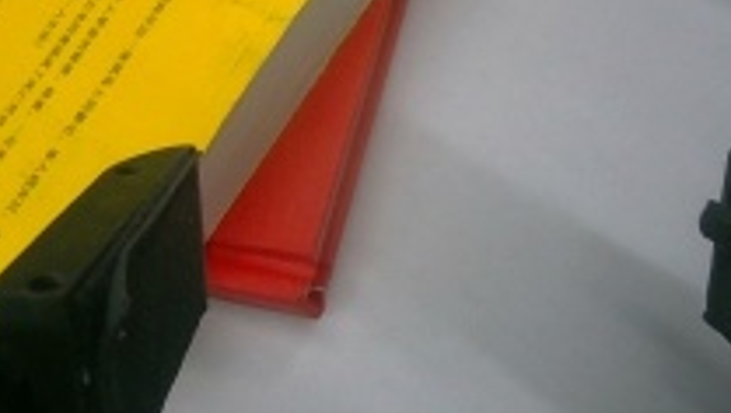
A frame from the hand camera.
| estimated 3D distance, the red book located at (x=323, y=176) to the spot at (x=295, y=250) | 1.5 centimeters. |
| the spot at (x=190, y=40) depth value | 14.1 centimeters. |
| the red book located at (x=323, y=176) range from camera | 14.3 centimeters. |
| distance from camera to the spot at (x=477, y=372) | 13.2 centimeters. |
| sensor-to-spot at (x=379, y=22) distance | 15.2 centimeters. |
